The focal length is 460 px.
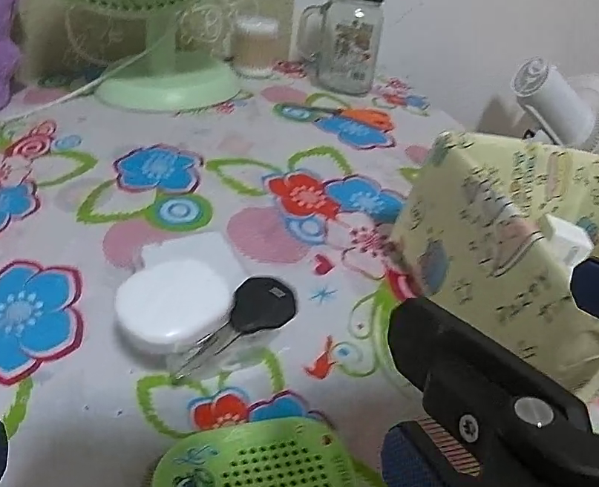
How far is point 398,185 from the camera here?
40.7 centimetres

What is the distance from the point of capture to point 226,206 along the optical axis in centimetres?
33.8

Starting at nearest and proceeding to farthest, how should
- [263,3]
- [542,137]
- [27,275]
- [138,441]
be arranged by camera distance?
[138,441] → [27,275] → [263,3] → [542,137]

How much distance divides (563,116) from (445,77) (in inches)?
9.07

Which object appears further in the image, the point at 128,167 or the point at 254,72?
the point at 254,72

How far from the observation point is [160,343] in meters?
0.183

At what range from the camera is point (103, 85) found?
1.541 feet

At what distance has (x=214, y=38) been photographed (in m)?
0.599

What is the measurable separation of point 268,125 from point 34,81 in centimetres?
33.1

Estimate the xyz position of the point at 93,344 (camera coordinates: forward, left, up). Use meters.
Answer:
(0.223, 0.110, -0.054)

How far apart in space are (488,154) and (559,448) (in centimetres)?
25.8

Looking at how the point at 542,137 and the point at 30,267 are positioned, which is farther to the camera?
the point at 542,137

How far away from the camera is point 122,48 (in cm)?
55.6

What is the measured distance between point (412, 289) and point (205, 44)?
18.78 inches

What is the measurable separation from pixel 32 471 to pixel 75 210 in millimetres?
202

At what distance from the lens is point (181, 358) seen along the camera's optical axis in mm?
196

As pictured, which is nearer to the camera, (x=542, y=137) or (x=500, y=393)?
(x=500, y=393)

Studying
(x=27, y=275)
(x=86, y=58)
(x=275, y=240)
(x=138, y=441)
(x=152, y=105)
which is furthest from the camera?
(x=86, y=58)

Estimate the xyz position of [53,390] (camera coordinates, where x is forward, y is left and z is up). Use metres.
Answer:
(0.197, 0.122, -0.074)

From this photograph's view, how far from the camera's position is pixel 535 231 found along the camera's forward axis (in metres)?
0.198

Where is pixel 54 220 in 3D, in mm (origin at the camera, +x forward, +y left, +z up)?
(297, 175, 19)

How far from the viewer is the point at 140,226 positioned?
30.4 cm

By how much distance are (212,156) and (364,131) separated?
0.181m
